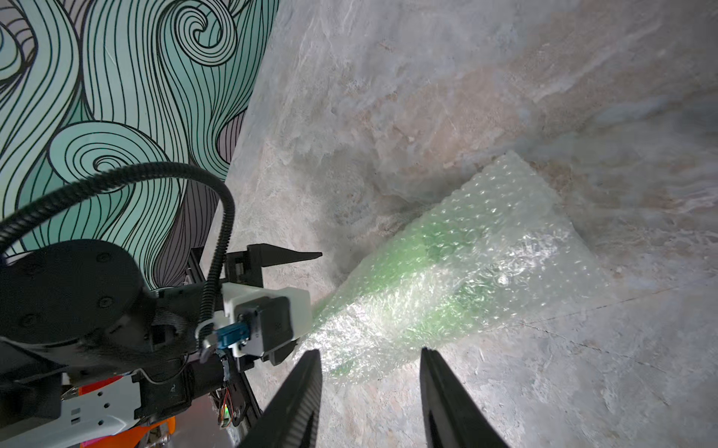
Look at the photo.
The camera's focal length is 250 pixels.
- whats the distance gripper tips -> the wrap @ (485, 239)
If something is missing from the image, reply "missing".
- 13.0 cm
